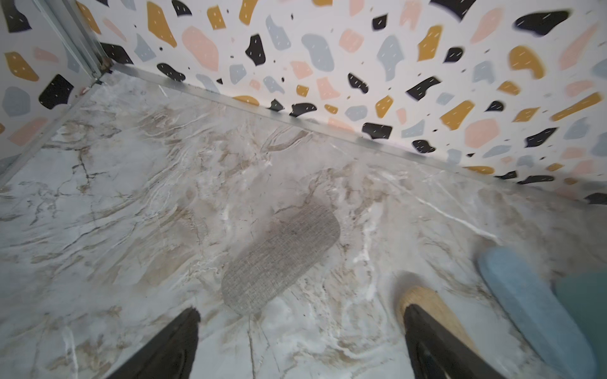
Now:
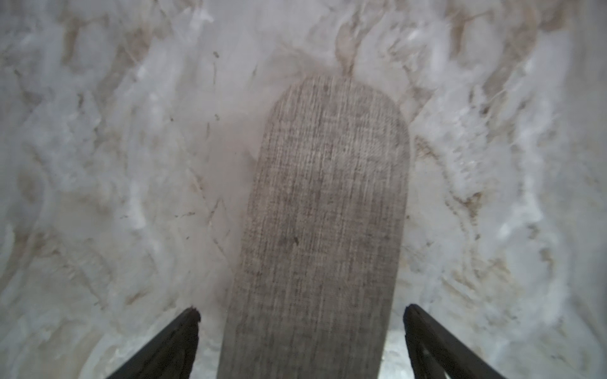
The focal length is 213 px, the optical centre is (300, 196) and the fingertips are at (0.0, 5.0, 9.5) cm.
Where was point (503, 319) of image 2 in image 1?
[351, 293]
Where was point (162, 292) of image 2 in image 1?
[224, 244]
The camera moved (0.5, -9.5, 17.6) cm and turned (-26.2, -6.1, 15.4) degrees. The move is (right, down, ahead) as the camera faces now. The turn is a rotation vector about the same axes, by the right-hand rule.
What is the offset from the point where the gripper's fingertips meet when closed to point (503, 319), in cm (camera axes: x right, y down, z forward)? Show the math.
In image 1: (351, 293)
Lens distortion: small
Corrected for the turn = (351, 293) rotated by (26.2, 6.1, -15.4) degrees = (381, 173)
Disparity in y = 173 − 319 = -146 px
Pixels from centre = 173 − 196 = -23 px
Depth = (focal length × move down − pixels from centre × move ahead) ÷ disparity = (213 × (-9.5) − (-23) × 17.6) ÷ (-146) = (-2023.5 − (-404.8)) ÷ (-146) = -1618.7 ÷ (-146) = 11.1 cm
Right of the camera ≈ 10.7 cm
Down from the camera ≈ 6.0 cm
Offset = (right, down, depth) − fingertips = (10.7, 6.0, 11.1) − (0.0, 5.0, 9.5) = (10.7, 1.0, 1.6) cm
If I closed now, would that point be between the fingertips? no
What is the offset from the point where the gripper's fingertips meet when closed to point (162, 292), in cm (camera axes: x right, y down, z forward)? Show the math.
In image 1: (224, 244)
Lens distortion: small
Corrected for the turn = (224, 244) rotated by (26.2, 6.1, -15.4) degrees = (252, 161)
Disparity in y = 161 − 292 = -131 px
Pixels from centre = 161 − 196 = -35 px
Depth = (focal length × move down − pixels from centre × move ahead) ÷ disparity = (213 × (-9.5) − (-35) × 17.6) ÷ (-131) = (-2023.5 − (-616)) ÷ (-131) = -1407.5 ÷ (-131) = 10.7 cm
Right of the camera ≈ -6.9 cm
Down from the camera ≈ 4.5 cm
Offset = (right, down, depth) − fingertips = (-6.9, 4.5, 10.7) − (0.0, 5.0, 9.5) = (-6.9, -0.5, 1.2) cm
If I closed now, would that point be between the fingertips? no
